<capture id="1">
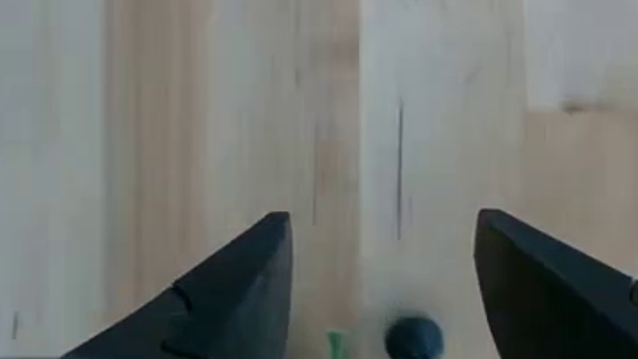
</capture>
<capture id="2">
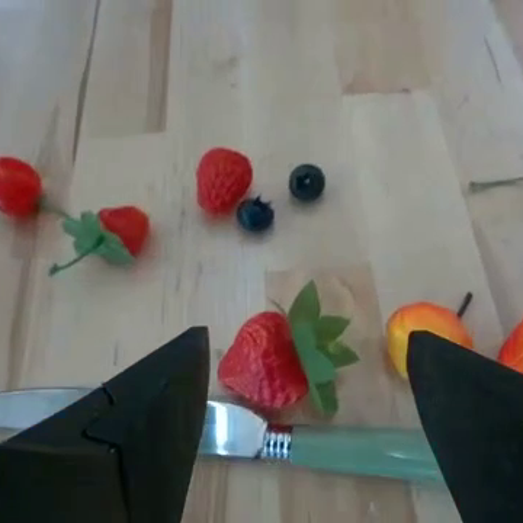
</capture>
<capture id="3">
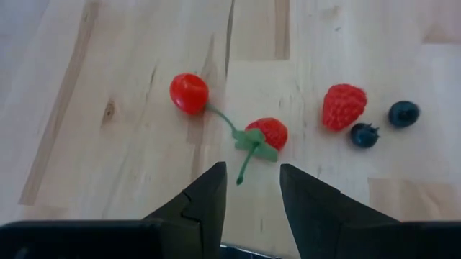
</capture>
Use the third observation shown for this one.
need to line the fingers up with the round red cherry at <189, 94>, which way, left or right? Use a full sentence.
Measured against the claw, the round red cherry at <189, 94> lies left.
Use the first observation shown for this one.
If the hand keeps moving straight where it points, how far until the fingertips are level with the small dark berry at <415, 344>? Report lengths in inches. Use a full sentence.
The gripper's remaining advance to be level with the small dark berry at <415, 344> is 1.1in.
